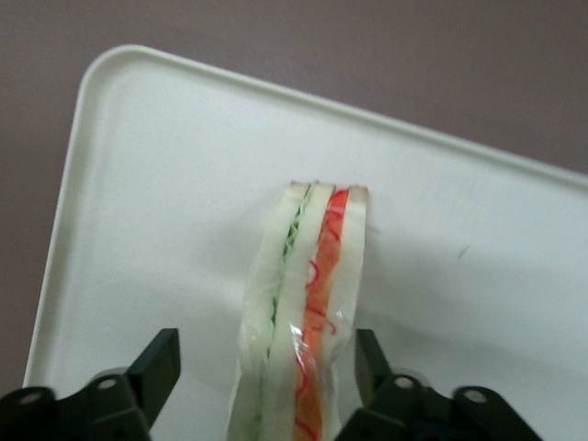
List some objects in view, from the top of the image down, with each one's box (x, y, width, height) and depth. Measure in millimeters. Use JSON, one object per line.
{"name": "white tray", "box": [26, 47, 562, 394], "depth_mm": 212}
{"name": "wrapped sandwich", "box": [225, 183, 143, 258], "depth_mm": 162}

